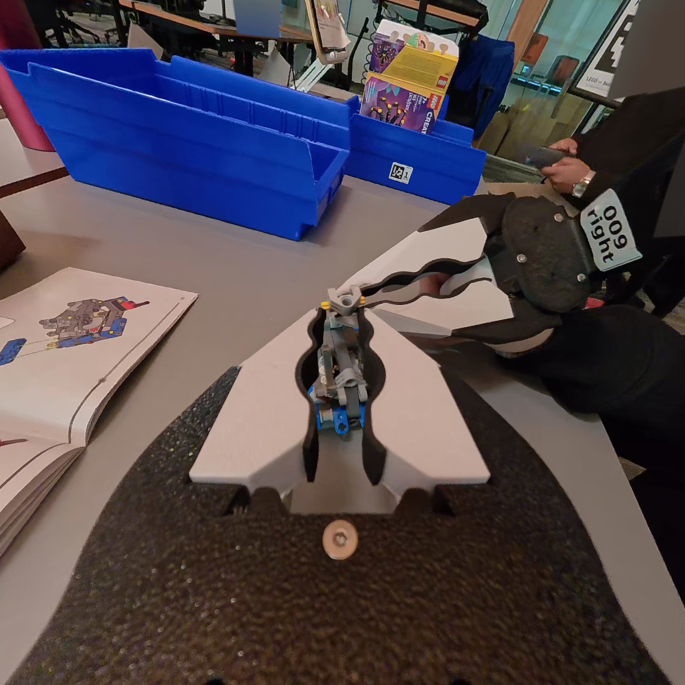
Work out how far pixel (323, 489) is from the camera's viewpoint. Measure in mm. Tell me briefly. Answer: The estimated depth of pixel (323, 489) from the camera is 162 mm.
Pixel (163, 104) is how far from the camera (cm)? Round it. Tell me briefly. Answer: The range from the camera to pixel (163, 104) is 24 cm.
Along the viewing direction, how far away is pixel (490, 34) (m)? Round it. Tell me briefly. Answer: Along the camera's viewing axis, pixel (490, 34) is 3.58 m out.
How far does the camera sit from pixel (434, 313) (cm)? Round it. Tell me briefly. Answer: Pixel (434, 313) appears at a camera distance of 16 cm.
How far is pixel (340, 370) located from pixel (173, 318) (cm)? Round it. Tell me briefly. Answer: The Euclidean distance from pixel (340, 370) to pixel (173, 318) measures 14 cm.
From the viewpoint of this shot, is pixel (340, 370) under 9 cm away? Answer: nope
